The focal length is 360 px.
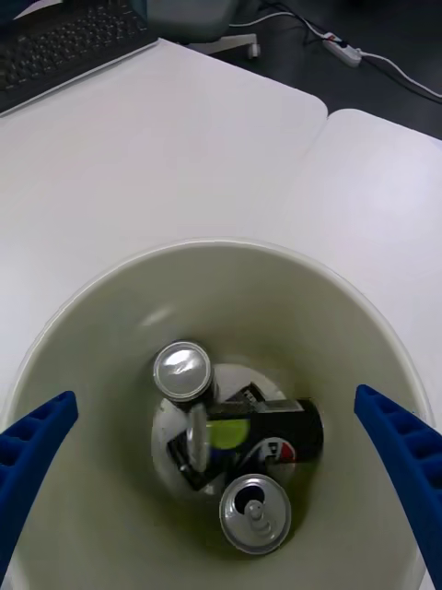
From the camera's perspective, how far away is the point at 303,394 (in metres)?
0.305

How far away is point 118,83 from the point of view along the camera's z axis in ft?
1.977

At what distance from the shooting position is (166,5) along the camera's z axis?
5.140 ft

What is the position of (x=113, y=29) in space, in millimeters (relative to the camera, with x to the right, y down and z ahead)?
(-188, -477, 638)

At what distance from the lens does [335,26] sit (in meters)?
2.044

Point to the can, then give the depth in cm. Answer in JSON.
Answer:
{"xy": [267, 442], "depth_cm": 26.9}

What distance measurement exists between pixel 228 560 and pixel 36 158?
568 millimetres

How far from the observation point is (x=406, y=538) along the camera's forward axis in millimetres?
157

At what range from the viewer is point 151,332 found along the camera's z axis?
0.280m

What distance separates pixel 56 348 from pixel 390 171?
49.6 cm

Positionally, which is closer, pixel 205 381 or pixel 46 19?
pixel 205 381

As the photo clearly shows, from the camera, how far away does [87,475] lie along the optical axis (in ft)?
0.754

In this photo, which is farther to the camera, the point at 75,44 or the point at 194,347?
the point at 75,44

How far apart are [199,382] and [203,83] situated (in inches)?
20.39

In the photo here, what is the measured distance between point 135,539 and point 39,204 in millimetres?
450

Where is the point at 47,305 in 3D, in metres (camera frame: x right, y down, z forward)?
(-0.215, 0.011, 0.451)

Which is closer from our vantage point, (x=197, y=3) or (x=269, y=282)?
(x=269, y=282)

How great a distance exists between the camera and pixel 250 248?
209 mm
